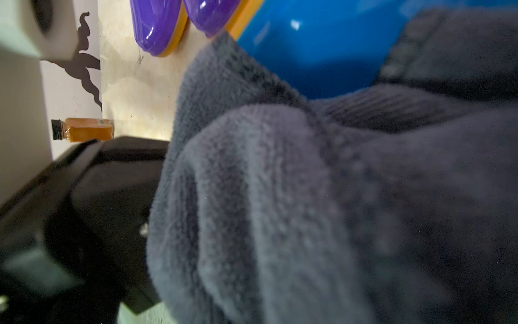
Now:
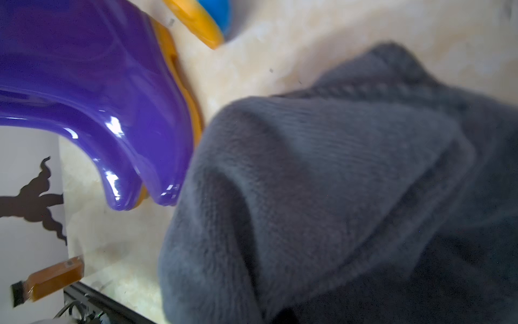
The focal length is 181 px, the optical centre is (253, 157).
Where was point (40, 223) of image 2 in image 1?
[80, 81]
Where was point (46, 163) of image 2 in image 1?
[85, 18]
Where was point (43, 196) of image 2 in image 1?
[82, 54]
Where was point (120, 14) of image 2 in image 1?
out of view
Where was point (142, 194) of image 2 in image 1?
[174, 37]
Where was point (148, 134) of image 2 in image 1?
out of view
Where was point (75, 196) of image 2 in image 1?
[109, 62]
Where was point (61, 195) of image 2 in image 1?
[98, 60]
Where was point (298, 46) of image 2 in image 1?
out of view
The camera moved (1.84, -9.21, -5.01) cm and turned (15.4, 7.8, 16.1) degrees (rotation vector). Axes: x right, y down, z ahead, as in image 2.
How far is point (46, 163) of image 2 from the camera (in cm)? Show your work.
Same point in image 1: (85, 18)
Lens distortion: small, but non-square pixels can throw off triangulation
Depth ≈ 54.5 cm
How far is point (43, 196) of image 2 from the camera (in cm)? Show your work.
Same point in image 1: (82, 54)
Lens distortion: small, but non-square pixels can throw off triangulation
Depth ≈ 53.1 cm
